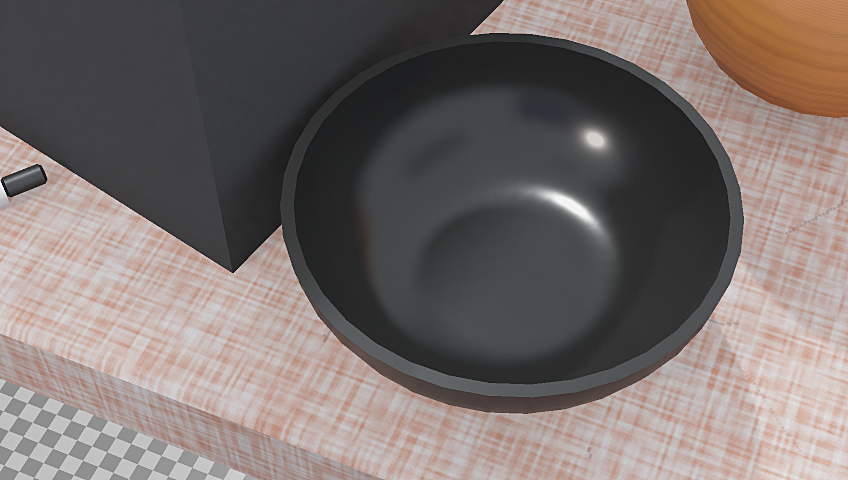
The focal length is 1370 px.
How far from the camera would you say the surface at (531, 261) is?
333 millimeters

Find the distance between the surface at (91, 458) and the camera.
1318 millimeters

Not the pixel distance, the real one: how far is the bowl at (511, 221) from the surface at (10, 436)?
1097 millimeters

